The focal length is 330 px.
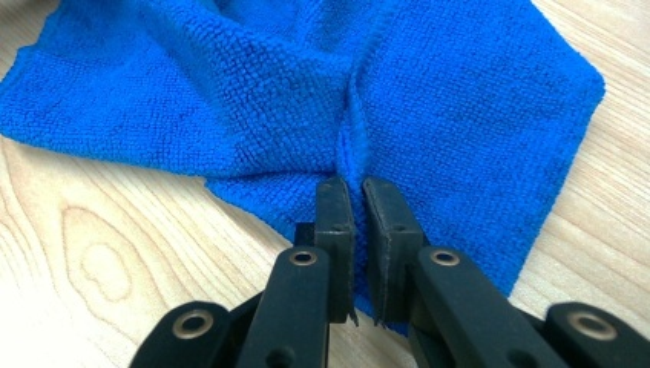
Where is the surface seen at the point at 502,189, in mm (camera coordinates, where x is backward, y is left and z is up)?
(-96, -51, -2)

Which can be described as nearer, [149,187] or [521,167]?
[521,167]

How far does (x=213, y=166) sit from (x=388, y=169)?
5.5 centimetres

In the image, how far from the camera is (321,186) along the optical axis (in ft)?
0.32

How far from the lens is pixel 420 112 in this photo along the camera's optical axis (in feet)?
0.39

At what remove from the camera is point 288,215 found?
96 millimetres

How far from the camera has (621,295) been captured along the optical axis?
10.1 centimetres

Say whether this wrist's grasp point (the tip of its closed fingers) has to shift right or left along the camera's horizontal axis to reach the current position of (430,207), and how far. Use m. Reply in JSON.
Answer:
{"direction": "right", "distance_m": 0.022}

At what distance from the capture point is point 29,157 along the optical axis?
13.4 centimetres

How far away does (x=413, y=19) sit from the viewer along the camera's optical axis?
0.14m

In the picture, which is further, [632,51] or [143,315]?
[632,51]

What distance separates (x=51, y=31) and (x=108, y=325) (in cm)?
14.5

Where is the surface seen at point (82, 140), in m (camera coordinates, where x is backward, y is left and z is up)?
(-0.111, 0.081, 0.014)

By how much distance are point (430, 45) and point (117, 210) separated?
13.7 cm

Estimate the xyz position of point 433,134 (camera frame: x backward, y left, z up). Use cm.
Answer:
(-11.2, -3.7, 1.7)

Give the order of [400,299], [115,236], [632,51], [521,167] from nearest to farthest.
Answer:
[400,299] < [521,167] < [115,236] < [632,51]

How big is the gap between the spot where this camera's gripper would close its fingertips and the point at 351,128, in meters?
0.03

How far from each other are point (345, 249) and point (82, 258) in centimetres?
9.9

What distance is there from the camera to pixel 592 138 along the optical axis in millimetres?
117

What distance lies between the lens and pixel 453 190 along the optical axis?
0.10 meters

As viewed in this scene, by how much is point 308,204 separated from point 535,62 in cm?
9.8

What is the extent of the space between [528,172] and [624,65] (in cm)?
9.1

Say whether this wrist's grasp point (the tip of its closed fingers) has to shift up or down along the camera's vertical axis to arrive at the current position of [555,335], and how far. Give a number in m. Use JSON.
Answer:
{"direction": "down", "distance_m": 0.018}

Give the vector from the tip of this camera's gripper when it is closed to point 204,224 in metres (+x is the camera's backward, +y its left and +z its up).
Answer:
(-0.007, 0.052, -0.008)

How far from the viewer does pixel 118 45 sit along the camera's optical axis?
154 mm

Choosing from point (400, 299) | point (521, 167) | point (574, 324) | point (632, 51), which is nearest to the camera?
point (574, 324)

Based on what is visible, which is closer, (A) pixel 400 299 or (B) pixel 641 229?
(A) pixel 400 299
